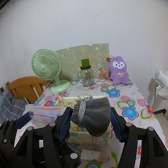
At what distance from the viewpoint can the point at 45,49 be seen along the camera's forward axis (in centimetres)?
39.7

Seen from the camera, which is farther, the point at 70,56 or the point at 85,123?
the point at 70,56

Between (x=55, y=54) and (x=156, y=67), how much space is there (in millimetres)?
882

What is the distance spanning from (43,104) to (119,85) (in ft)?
1.727

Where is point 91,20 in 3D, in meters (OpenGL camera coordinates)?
(0.041, 0.487, -0.459)

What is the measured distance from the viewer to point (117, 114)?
0.087m

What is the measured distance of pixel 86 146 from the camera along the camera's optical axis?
0.206 m

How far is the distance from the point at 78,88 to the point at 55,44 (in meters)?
0.421

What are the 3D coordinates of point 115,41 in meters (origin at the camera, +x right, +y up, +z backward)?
(0.237, 0.334, -0.516)

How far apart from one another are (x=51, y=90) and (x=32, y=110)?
48.0 centimetres

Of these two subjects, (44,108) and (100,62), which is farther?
(100,62)

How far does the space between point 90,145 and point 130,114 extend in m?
0.218

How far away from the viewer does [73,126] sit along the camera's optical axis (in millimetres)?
231

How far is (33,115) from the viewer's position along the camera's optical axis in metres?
0.134

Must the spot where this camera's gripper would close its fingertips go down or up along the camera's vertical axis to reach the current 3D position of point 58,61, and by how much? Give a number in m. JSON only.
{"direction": "up", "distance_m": 0.182}

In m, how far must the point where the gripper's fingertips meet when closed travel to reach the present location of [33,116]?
0.122

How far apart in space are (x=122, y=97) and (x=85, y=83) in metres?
0.265

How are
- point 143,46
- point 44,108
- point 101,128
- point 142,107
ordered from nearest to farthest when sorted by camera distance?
point 101,128
point 44,108
point 142,107
point 143,46

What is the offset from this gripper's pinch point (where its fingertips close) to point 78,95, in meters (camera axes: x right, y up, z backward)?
(-0.048, -0.025, -0.366)

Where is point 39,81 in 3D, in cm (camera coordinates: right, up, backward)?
(-45.6, 2.6, -72.7)

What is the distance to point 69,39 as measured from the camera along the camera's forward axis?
1.816 ft

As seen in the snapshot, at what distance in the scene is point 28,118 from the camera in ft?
0.418

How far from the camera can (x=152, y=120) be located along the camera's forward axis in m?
0.214

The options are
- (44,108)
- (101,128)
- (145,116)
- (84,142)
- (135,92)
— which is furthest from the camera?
(135,92)

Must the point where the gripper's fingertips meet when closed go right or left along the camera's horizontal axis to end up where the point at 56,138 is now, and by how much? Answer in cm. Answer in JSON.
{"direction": "left", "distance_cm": 3.9}

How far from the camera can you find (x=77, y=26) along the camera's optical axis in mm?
497

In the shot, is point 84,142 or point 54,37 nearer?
point 84,142
